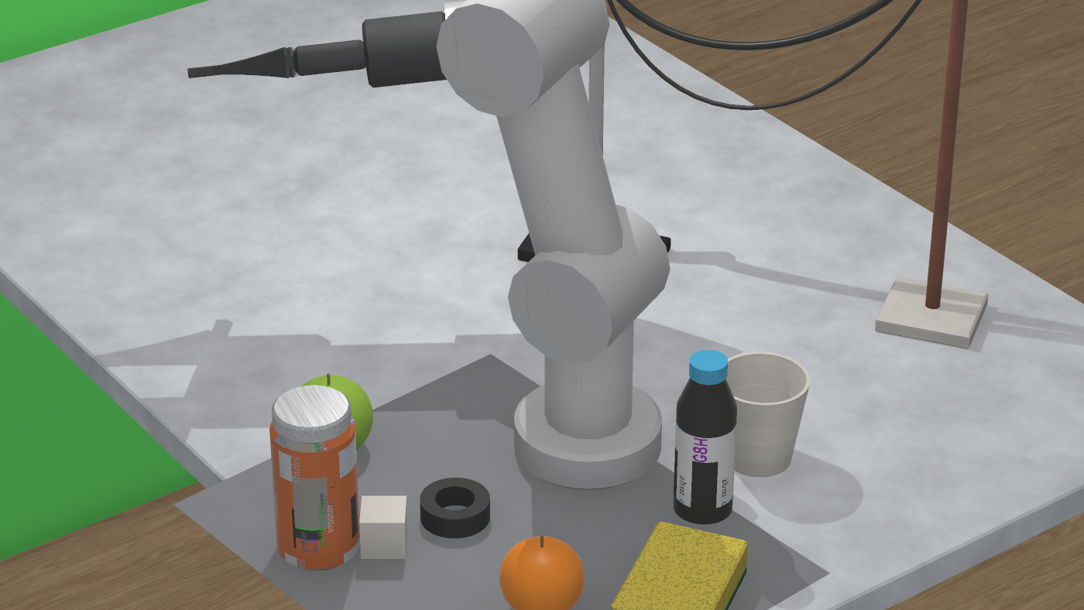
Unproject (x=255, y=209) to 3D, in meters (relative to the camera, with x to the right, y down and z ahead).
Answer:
(-0.271, -0.091, 2.629)

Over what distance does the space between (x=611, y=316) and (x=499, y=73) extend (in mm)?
213

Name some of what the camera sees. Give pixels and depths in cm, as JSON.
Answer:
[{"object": "bottle", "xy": [705, 442], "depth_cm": 217.0}, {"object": "jar", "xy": [314, 478], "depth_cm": 210.7}]

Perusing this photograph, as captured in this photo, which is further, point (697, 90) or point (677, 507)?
point (697, 90)

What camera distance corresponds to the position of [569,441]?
2249mm

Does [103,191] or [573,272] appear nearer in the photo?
[573,272]

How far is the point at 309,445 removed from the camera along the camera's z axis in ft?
6.87

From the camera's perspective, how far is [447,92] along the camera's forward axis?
2827 mm

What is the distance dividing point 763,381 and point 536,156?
30.0 centimetres

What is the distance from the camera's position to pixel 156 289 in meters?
2.51

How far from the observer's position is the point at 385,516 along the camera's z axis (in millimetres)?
2163

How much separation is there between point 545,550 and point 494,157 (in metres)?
0.71

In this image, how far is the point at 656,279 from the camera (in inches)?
87.12

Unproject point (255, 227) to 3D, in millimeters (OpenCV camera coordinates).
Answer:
(-268, -72, 2600)

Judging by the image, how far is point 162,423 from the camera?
2.33 meters

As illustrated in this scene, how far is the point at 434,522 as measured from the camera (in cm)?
219.5

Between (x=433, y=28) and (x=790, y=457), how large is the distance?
18.11 inches

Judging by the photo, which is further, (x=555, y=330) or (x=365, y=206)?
(x=365, y=206)
